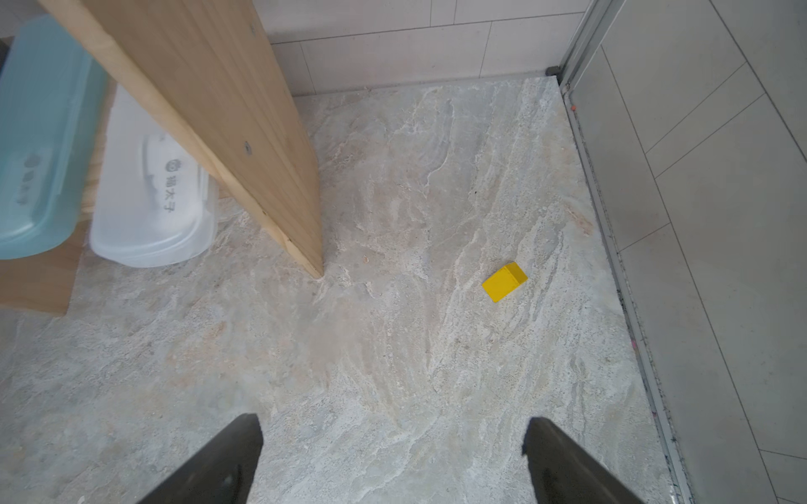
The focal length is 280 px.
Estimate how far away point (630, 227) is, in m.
0.41
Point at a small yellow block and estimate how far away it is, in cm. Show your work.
Location: (502, 282)
Opposite edges: (488, 293), (520, 269)
Size in the image = sqrt((520 - 488)^2 + (293 - 269)^2) = 40 px
Actual size: about 5.3 cm
Distance from the camera = focal length * actual size / size in the image = 280 * 5.3 / 40 = 37.1 cm
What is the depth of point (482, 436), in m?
0.34
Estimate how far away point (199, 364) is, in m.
0.39
